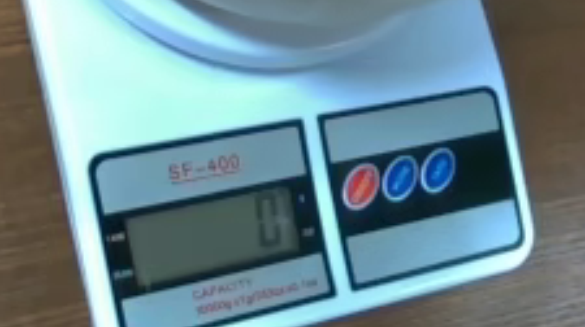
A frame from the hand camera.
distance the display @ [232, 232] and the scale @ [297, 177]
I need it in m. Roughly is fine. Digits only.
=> 0.03
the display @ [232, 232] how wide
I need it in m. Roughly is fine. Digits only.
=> 0.02
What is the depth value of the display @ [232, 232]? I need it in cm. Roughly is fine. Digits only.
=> 25
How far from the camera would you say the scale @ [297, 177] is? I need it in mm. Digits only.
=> 257
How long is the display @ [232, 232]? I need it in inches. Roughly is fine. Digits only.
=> 2
